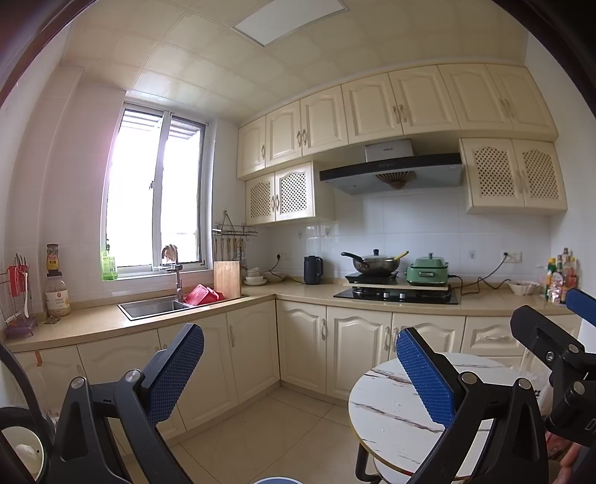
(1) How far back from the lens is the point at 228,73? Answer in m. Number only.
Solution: 1.347
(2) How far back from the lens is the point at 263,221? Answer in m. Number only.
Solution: 2.017
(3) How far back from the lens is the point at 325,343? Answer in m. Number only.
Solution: 1.453
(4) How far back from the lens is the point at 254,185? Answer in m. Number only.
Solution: 2.085
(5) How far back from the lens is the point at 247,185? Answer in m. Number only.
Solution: 2.132
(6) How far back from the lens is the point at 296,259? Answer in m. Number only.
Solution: 2.222
